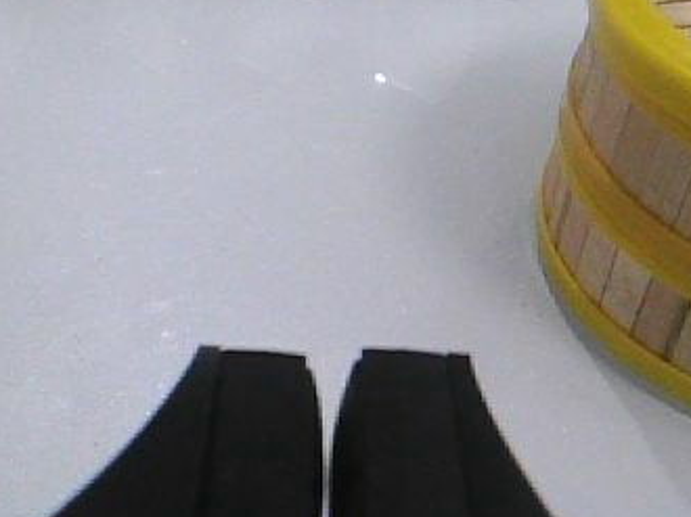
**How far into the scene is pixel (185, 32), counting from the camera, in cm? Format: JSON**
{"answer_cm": 59.1}

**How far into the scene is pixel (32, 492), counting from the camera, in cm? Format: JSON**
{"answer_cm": 38.0}

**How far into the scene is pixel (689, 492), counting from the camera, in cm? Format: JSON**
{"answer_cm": 39.4}

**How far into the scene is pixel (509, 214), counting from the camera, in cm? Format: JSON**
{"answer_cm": 49.6}

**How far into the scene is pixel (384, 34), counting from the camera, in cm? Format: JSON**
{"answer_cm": 59.9}

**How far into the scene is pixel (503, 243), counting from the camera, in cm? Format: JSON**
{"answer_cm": 48.2}

